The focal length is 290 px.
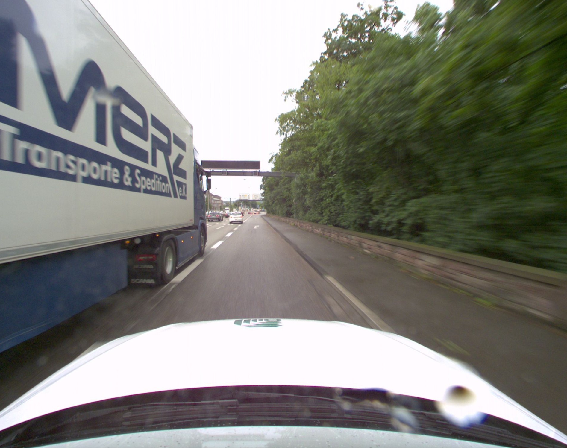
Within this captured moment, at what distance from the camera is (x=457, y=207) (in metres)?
6.32

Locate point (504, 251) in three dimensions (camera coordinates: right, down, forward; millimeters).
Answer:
(3668, 438, 5328)

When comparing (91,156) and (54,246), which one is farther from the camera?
(91,156)

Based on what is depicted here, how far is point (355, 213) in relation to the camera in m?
12.7

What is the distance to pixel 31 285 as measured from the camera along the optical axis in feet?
7.89

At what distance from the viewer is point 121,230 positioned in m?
3.90

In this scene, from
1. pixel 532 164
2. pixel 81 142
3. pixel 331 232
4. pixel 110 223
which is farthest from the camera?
pixel 331 232

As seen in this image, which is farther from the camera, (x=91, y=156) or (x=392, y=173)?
(x=392, y=173)

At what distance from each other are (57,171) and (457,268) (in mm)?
6178

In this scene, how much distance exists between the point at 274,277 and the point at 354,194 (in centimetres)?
798

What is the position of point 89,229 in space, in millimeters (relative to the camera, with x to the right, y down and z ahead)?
(-2276, 72, 3186)

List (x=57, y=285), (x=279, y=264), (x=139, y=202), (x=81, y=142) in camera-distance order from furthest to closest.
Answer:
(x=279, y=264), (x=139, y=202), (x=81, y=142), (x=57, y=285)

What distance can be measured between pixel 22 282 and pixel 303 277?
17.6ft

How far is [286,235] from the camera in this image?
689 inches

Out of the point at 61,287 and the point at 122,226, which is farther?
the point at 122,226

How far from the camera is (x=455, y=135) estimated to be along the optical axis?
5922 millimetres

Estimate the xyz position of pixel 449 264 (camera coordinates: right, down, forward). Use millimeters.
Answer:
(3022, 722, 5773)

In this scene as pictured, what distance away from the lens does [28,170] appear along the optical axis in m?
2.27

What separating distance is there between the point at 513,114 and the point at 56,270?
7684mm

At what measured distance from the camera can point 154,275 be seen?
18.1ft

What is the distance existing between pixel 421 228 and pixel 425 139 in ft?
12.1

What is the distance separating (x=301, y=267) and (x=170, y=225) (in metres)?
3.57

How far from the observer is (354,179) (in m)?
13.4
